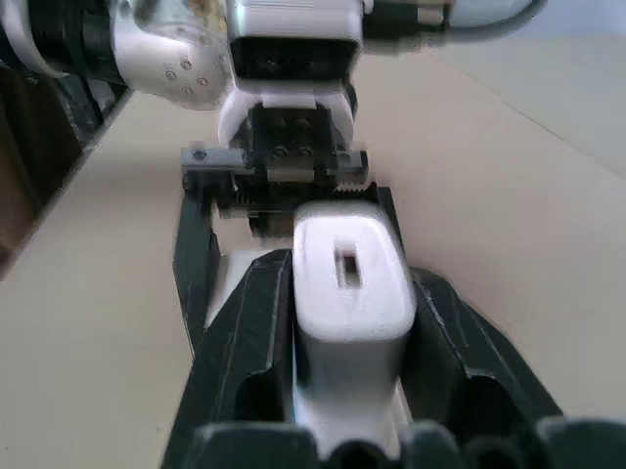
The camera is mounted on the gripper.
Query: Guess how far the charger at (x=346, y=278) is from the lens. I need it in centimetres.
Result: Maybe 8.0 cm.
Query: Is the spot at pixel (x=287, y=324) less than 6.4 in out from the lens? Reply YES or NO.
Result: YES
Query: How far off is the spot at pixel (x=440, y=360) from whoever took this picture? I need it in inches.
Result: Estimated at 2.5 in.
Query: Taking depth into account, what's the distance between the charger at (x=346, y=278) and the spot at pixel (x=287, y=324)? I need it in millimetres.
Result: It's about 18 mm.
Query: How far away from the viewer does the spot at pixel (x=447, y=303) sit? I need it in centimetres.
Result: About 7.2 cm from the camera.
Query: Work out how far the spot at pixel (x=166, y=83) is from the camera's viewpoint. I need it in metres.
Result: I'd say 0.228 m.
